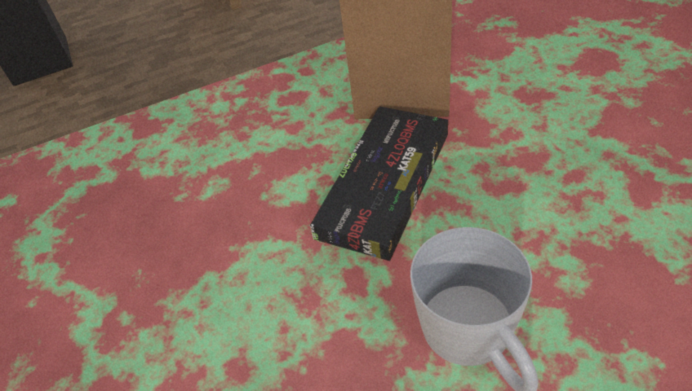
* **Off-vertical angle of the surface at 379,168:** 90 deg
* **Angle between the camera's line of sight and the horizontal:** 48 deg
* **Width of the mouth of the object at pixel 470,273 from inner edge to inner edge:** 8.6 cm
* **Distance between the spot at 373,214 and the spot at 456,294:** 10.6 cm
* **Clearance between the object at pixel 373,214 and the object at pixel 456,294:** 5.2 cm
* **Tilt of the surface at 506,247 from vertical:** 3 deg
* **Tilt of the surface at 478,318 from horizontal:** 0 deg
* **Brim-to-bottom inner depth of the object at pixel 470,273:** 7.1 cm
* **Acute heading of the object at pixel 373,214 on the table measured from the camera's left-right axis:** 66 deg
